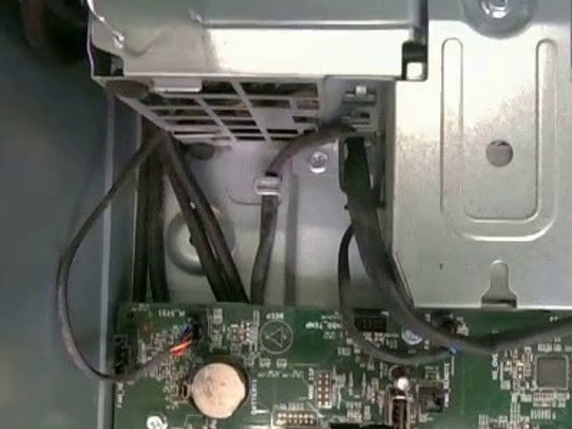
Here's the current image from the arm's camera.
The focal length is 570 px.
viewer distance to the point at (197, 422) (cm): 21
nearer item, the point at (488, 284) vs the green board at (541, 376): point at (488, 284)
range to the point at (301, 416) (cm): 21
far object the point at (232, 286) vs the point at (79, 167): point at (232, 286)
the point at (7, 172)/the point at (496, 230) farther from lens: point at (7, 172)
